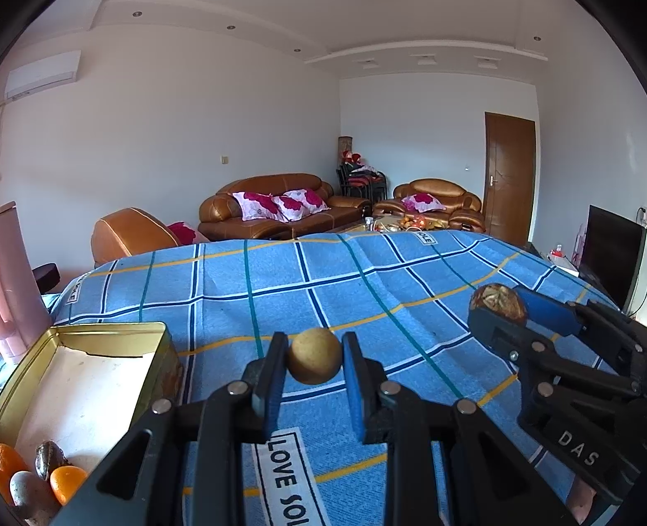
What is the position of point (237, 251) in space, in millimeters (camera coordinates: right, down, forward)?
(-126, -17, 358)

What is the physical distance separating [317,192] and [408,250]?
3192 millimetres

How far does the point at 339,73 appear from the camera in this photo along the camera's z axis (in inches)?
141.09

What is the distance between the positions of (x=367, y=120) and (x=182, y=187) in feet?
10.761

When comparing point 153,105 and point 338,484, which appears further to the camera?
point 153,105

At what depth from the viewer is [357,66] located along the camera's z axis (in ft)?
10.820

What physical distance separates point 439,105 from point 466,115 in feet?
1.521

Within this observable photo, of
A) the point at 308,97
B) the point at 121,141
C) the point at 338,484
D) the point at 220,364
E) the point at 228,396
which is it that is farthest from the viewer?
the point at 308,97

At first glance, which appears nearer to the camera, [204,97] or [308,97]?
[204,97]

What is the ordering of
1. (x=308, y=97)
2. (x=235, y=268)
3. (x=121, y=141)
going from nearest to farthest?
(x=235, y=268) → (x=121, y=141) → (x=308, y=97)

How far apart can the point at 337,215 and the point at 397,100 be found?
101.01 inches

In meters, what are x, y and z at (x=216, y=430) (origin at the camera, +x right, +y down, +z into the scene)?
(-0.030, 0.046, 0.055)

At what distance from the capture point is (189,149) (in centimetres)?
219.0

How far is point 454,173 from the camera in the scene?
11.439 ft

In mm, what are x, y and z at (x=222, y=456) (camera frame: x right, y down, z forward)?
(-25, 48, 46)

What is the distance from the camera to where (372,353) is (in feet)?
0.786

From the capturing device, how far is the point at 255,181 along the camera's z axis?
275.8 centimetres

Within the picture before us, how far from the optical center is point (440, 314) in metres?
0.294

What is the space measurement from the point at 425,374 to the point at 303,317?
15.4 cm

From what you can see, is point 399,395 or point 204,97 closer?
point 399,395

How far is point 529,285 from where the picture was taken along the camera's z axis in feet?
0.986

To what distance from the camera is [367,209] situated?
3.523 metres

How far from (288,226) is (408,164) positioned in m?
2.644
